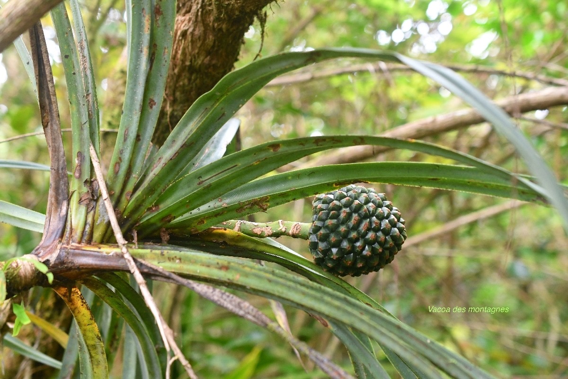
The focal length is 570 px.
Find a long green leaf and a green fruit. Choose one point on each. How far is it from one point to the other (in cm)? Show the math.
Long green leaf: at (269, 161), depth ≈ 57.3 cm
Green fruit: at (355, 230), depth ≈ 57.9 cm
Gap in the image plane ≈ 11.1 cm
Depth gap = 57.9 − 57.3 = 0.6 cm
Straight-line distance = √(gap in the image plane² + depth gap²) = √(11.1² + 0.6²) = 11.1 cm
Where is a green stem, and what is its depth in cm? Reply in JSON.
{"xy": [269, 228], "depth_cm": 60.7}
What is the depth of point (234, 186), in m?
0.578
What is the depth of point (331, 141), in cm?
53.5
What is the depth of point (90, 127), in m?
0.590
